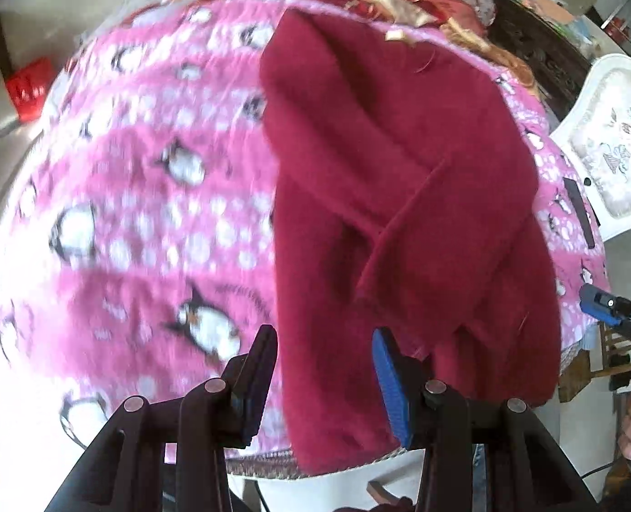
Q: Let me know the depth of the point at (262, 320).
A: Approx. 0.184 metres.
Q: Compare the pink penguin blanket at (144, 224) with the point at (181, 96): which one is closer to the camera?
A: The pink penguin blanket at (144, 224).
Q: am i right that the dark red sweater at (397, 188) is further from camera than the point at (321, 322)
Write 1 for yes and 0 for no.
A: 1
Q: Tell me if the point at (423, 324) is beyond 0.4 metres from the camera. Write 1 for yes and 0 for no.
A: 0
